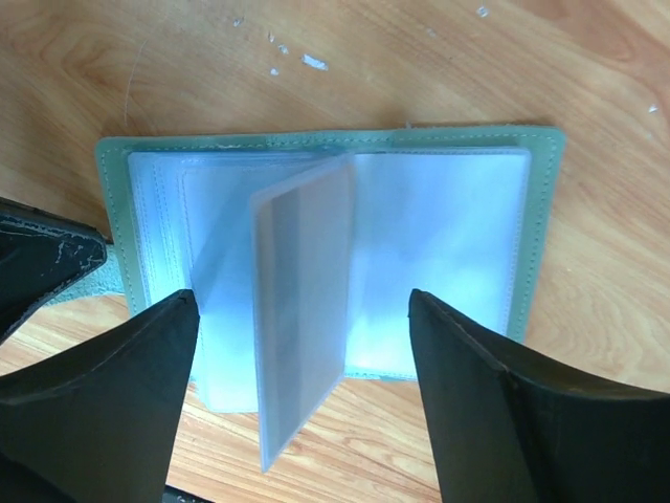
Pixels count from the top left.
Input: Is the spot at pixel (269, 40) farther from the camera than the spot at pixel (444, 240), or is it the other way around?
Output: the spot at pixel (444, 240)
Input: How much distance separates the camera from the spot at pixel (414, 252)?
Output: 16.7 cm
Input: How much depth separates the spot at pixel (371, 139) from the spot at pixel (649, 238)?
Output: 2.8 cm
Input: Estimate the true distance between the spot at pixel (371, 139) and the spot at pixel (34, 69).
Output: 11.3 cm
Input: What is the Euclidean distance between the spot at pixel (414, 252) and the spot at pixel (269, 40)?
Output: 8.7 cm
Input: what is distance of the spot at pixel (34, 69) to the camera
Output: 13.8 cm
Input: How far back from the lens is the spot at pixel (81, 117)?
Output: 14.5 cm
